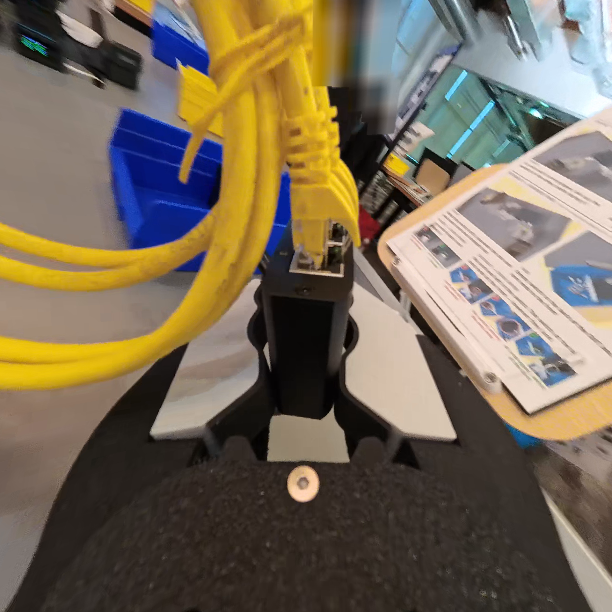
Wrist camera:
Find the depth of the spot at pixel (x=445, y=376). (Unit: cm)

7.6 centimetres

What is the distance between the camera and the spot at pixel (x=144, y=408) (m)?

0.066 metres

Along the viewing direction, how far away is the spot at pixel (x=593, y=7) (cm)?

269.2 centimetres

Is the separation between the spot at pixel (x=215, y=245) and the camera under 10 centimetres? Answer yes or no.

yes

